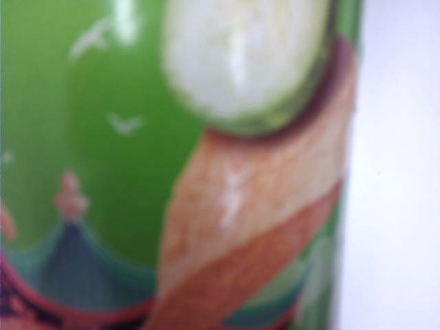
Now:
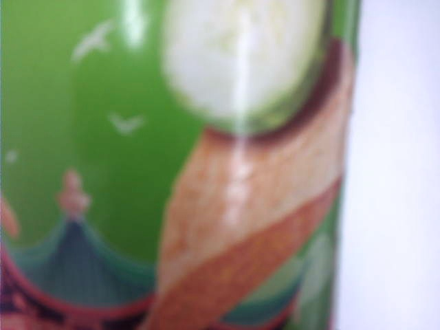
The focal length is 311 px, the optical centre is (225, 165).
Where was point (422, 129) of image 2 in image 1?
out of view
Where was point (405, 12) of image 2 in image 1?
out of view
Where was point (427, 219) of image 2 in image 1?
out of view
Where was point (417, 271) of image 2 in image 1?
out of view
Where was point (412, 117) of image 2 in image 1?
out of view
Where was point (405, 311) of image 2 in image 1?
out of view
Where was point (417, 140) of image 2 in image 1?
out of view
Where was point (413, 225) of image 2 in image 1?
out of view
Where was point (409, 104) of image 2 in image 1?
out of view
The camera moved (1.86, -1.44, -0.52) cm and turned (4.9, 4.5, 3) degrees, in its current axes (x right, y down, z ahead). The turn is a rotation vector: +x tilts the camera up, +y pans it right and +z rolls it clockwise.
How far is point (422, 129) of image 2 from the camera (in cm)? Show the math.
Match in image 1: out of view, so can't triangulate
Depth ~ 27.3 cm
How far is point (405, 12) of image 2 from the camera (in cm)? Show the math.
Match in image 1: out of view, so can't triangulate
Depth ~ 29.5 cm
